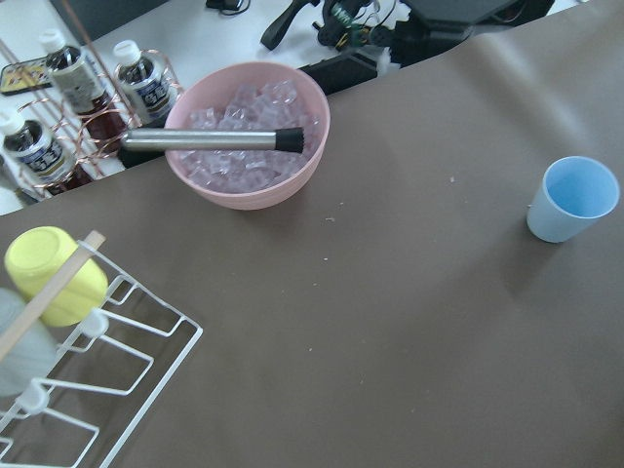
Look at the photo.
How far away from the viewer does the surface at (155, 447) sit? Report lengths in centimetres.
47.9 cm
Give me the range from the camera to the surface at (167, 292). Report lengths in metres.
0.554 m
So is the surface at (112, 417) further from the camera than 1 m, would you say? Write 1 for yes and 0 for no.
0
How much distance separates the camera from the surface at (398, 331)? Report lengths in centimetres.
51.1 cm
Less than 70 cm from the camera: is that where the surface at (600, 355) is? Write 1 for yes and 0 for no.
1
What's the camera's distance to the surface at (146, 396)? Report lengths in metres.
0.502 m
